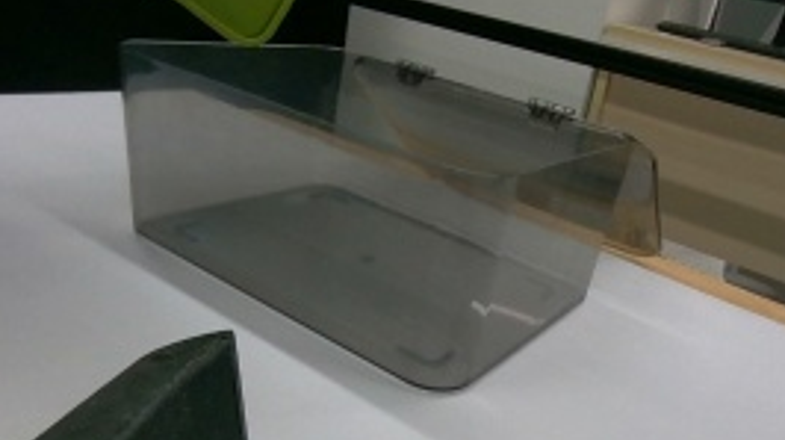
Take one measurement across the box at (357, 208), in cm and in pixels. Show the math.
Real span: about 25.5 cm
Endpoints: (129, 142), (591, 276)
Span in pixels = sqrt((591 - 129)^2 + (276 - 142)^2) = 481 px
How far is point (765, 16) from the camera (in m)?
2.017
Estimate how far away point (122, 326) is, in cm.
27.6
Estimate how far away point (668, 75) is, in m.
1.094
